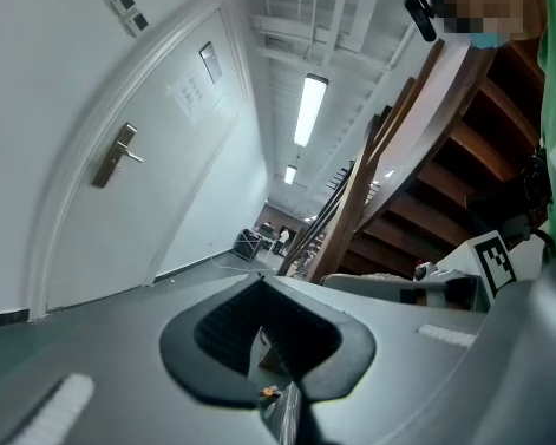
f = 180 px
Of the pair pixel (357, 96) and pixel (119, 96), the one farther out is pixel (357, 96).
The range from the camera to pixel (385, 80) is 1.01 m.
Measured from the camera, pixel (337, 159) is 2.58 m away.
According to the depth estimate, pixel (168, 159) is 0.97 m from the camera.
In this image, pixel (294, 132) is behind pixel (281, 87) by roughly 0.92 m.
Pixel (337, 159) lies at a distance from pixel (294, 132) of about 0.82 m.
